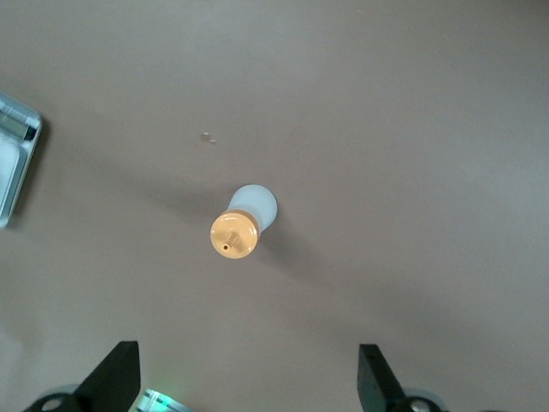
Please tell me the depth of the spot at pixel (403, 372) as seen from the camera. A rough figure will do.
About 0.59 meters from the camera.

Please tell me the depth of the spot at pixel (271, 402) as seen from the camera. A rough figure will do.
About 0.63 meters from the camera.

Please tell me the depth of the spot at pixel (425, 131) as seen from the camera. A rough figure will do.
About 0.52 meters from the camera.

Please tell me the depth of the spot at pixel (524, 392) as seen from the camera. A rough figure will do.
About 0.57 meters from the camera.

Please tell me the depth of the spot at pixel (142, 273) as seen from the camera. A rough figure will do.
About 0.62 meters from the camera.

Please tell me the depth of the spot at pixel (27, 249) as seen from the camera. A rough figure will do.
About 0.64 meters from the camera.

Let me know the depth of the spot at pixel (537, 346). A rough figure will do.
Its depth is about 0.55 meters.

